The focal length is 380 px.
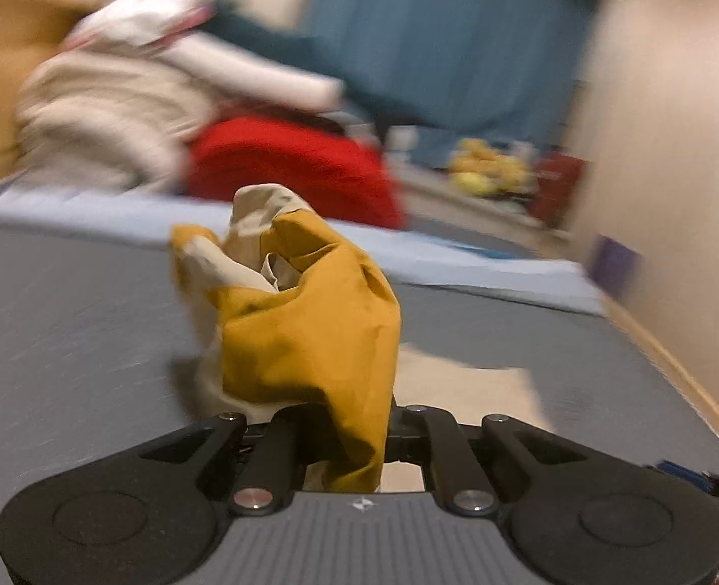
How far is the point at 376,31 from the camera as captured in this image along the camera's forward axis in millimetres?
1753

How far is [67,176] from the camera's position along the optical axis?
0.757 meters

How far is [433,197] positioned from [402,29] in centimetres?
113.5

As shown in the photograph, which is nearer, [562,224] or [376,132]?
[376,132]

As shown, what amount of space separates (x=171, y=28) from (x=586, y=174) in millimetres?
1809

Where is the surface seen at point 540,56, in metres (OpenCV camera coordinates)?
(1.169, -1.549, 1.870)

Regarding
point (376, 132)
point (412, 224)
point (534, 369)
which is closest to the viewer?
point (534, 369)

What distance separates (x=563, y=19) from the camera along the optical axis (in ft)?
5.725

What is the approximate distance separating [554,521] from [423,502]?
2.4cm

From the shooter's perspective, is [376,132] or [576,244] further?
[576,244]

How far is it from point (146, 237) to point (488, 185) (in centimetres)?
142.4

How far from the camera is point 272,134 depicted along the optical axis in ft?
2.847

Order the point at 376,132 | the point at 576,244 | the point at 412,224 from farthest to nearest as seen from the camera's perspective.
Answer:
the point at 576,244 → the point at 412,224 → the point at 376,132

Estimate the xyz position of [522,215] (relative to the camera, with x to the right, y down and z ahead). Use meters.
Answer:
(0.774, -0.366, 1.629)

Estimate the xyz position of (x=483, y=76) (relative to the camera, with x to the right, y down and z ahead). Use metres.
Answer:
(0.757, -1.333, 1.931)

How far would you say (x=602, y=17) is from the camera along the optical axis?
4.426 feet

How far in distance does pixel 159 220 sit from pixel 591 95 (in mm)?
2006

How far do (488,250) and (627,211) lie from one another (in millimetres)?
925

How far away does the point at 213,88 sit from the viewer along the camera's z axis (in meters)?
0.852

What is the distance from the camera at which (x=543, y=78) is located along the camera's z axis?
1940 mm

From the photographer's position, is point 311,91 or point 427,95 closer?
point 311,91

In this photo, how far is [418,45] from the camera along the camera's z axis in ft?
5.962

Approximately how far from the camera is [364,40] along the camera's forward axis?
5.801ft
